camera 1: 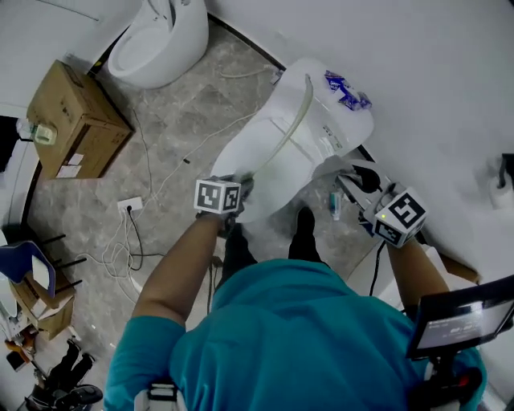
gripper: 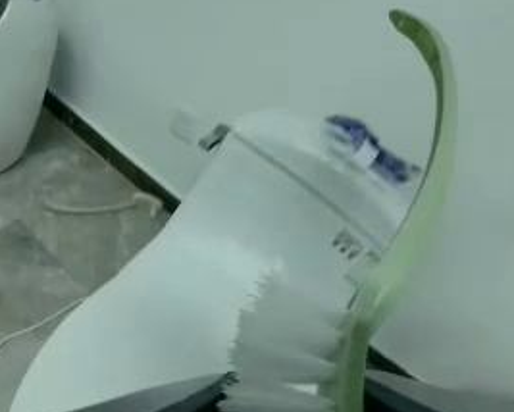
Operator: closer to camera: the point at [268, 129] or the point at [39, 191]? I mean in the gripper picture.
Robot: The point at [268, 129].
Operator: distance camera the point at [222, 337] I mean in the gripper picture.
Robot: About 413 millimetres.
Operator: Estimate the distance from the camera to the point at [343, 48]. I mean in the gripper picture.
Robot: About 584 millimetres.
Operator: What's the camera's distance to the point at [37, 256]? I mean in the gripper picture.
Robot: About 750 millimetres.
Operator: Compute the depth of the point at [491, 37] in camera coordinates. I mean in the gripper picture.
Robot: About 434 millimetres.
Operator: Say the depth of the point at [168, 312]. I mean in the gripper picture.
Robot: About 408 millimetres.
